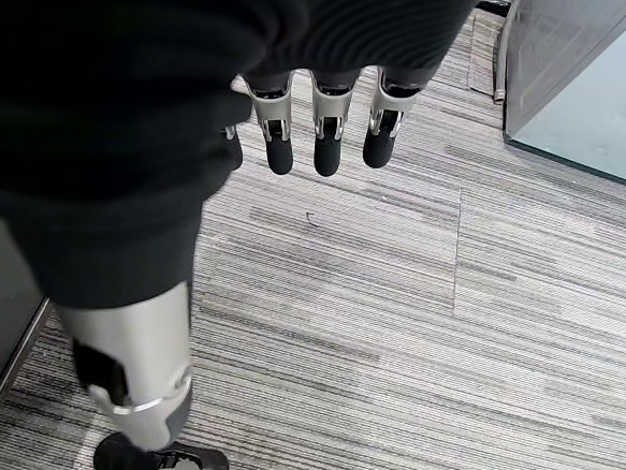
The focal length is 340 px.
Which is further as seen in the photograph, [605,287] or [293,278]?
[605,287]

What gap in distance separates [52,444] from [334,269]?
51.5cm

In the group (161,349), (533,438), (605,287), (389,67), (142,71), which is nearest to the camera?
(142,71)

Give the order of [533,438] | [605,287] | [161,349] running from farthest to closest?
[605,287] > [533,438] > [161,349]

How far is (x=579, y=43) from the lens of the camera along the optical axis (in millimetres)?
709

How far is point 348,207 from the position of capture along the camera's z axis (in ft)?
2.342

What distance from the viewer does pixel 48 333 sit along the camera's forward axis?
1.702 ft

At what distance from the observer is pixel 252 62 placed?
0.213 ft

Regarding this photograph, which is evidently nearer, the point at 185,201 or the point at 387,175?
the point at 185,201

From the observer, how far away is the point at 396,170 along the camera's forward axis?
774 millimetres

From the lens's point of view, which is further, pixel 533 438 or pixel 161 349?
pixel 533 438

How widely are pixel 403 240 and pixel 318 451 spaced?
416mm

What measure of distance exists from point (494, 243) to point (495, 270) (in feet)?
0.209

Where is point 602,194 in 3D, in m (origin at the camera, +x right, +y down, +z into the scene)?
(0.703, -0.097, 0.848)

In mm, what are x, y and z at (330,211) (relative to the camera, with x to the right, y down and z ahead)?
(35, -48, 702)

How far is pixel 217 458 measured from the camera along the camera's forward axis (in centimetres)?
48.3

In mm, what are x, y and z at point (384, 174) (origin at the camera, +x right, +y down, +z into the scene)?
(159, -134, 763)

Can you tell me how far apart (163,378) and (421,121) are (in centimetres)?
87.6

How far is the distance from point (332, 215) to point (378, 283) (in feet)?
0.548

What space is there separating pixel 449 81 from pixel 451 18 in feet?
3.141

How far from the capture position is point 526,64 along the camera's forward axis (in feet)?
2.843

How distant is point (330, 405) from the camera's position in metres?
0.556

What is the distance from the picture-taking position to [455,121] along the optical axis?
0.861 meters
